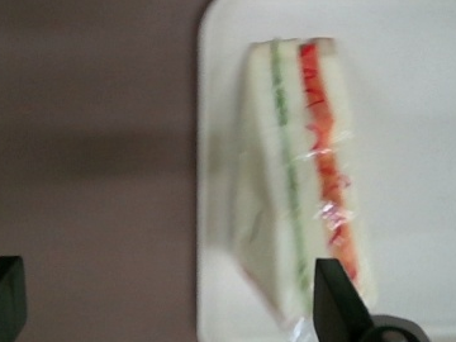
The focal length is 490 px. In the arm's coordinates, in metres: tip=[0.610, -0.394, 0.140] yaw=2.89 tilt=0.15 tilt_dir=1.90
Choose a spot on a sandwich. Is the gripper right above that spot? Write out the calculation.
Sandwich: at (303, 174)
Where the gripper would land: (169, 125)
Gap right in the image ≈ 0.069 m
Gap up in the image ≈ -0.013 m
Image right, in the arm's axes = (cos(yaw), sin(yaw)) = (cos(2.89), sin(2.89)) = (-0.969, 0.249)
Image up, in the arm's axes = (-sin(yaw), cos(yaw)) = (-0.249, -0.969)
Move = gap right × image right + gap up × image up = 0.069 × (-0.969, 0.249) + (-0.013) × (-0.249, -0.969) = (-0.064, 0.030) m
New position = tip + move = (0.610, -0.394) + (-0.064, 0.030) = (0.546, -0.364) m
Distance to move = √((-0.064)² + 0.030²) = 0.071 m
Lined up (within 0.02 m)? 0.071 ≥ 0.02, so no
